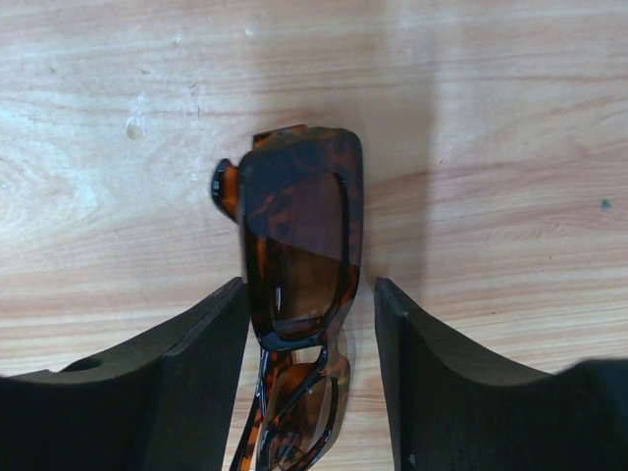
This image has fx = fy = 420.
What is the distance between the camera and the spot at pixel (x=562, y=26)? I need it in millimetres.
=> 107
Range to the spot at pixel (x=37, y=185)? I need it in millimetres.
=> 138
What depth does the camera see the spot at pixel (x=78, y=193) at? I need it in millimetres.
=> 139
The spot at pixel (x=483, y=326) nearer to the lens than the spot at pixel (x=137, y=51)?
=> No
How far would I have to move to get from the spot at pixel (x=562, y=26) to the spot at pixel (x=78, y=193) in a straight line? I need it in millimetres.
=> 151
